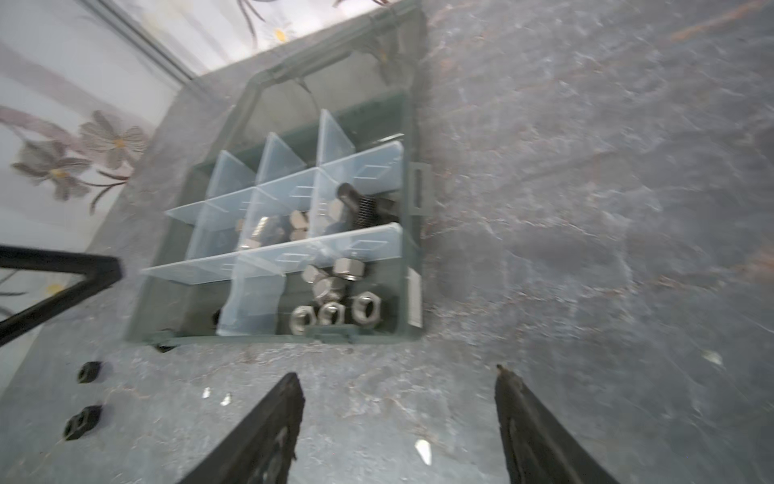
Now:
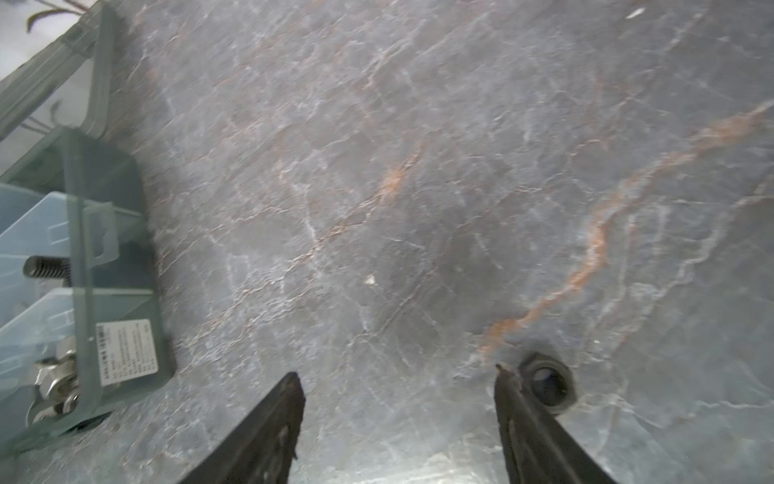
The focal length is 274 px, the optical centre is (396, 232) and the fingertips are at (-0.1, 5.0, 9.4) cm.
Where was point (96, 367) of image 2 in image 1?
[406, 305]
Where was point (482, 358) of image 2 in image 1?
out of view
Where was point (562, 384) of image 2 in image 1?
out of view
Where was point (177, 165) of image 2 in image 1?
[459, 149]
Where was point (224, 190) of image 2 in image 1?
[512, 188]
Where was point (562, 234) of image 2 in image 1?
out of view
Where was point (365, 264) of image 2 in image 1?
[708, 337]
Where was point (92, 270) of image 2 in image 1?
[411, 217]
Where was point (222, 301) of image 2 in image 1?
[490, 292]
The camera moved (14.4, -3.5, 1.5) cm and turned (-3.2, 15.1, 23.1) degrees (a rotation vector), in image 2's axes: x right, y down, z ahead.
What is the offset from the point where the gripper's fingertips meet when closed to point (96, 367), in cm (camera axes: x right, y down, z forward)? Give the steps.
Same point in image 1: (406, 305)
Lens distortion: small
Without the rotation = (406, 305) rotated by (3.2, -15.1, -23.1) degrees = (360, 295)
Disparity in x = 360 - 96 = 264 px
Pixels from centre = 360 - 396 = -36 px
Depth = (focal length · move right - pixels from centre · move ahead) / disparity = (274 · 14.4 - (-36) · 1.5) / 264 = (3945.6 - (-54)) / 264 = 3999.6 / 264 = 15.2 cm
Right of the camera ≈ -16.7 cm
Down from the camera ≈ 7.0 cm
Offset = (right, down, depth) - fingertips = (-16.7, 7.0, 15.2) - (-0.1, 5.0, 9.4) = (-16.6, 2.0, 5.8) cm
If I closed now, would that point be between the fingertips? no
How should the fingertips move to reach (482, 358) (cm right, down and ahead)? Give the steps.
Same point in image 1: out of view, so can't triangulate
Depth by eye ≈ 13.8 cm
Right of the camera ≈ 4.3 cm
Down from the camera ≈ 5.9 cm
Offset = (right, down, depth) - fingertips = (4.3, 5.9, 13.8) - (-0.1, 5.0, 9.4) = (4.4, 0.9, 4.4) cm
If I closed now, would that point be between the fingertips? no
